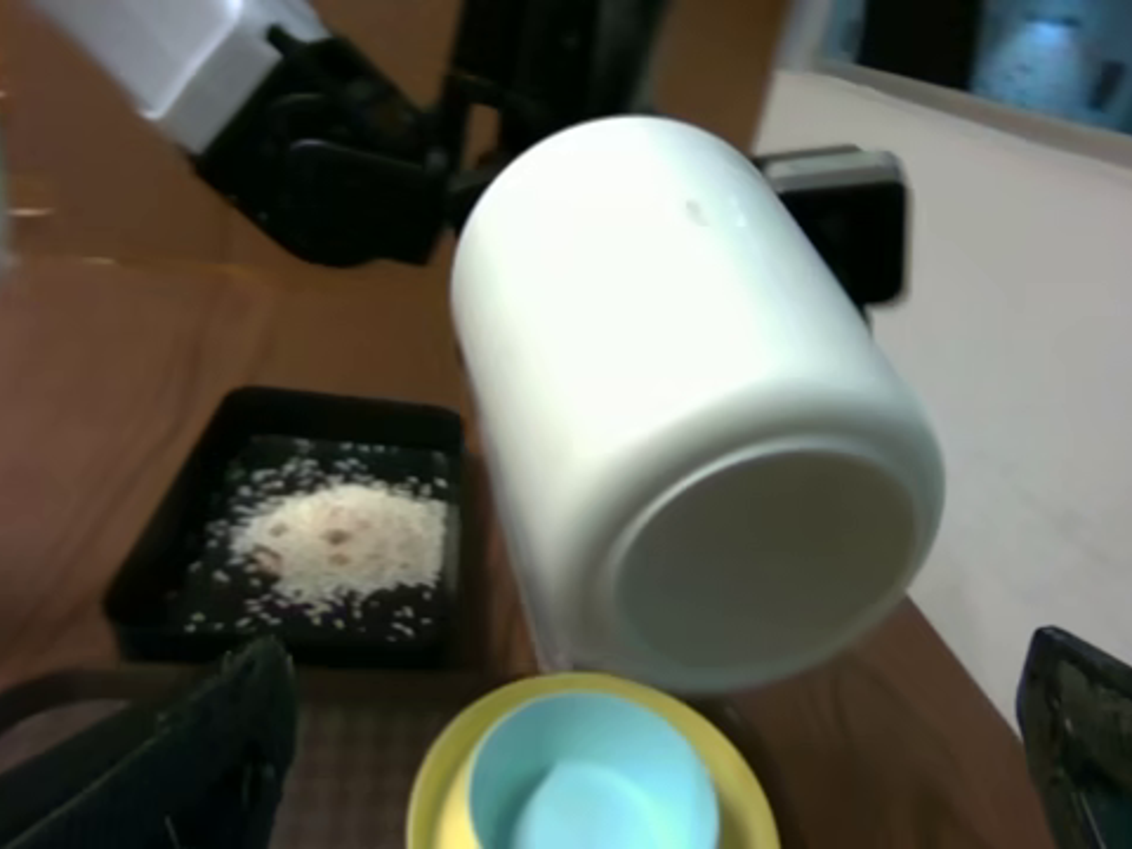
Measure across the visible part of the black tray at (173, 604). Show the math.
Actual size ≈ 20.1 cm
Opposite edges: (148, 521), (462, 536)
Size in the image = sqrt((462 - 148)^2 + (536 - 521)^2) = 314 px
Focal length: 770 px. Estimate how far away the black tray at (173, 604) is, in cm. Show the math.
Depth = focal length * actual size / size in the image = 770 * 20.1 / 314 = 49.3 cm
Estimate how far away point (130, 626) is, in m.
0.415
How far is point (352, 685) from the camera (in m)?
0.440
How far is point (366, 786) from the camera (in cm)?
39.0
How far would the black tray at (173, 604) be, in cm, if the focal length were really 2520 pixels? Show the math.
Depth = focal length * actual size / size in the image = 2520 * 20.1 / 314 = 161.3 cm
